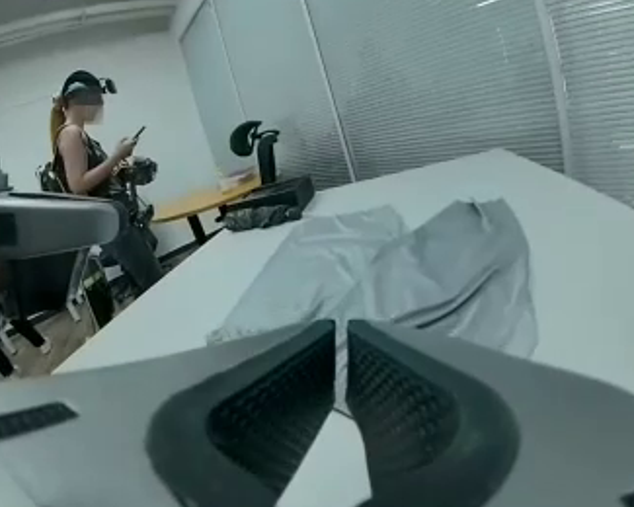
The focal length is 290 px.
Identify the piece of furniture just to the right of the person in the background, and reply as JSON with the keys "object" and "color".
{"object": "table", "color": "yellow-brown"}

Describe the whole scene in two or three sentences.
A gripper with dark, textured jaws is in the foreground, facing a white table with a light grey garment spread on it. In the background on the left, a person wearing a dark cap and a dark sleeveless top is looking at a phone near a wooden-topped table. Glass panels with blinds run along the back and right side of the room.

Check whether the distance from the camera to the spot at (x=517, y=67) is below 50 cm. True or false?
False.

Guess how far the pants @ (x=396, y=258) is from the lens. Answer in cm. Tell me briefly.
From where the picture was taken, the pants @ (x=396, y=258) is about 47.4 cm away.

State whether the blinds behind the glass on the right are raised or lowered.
Lowered.

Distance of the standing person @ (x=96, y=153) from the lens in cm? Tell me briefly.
The standing person @ (x=96, y=153) lies at roughly 119.6 cm from the camera.

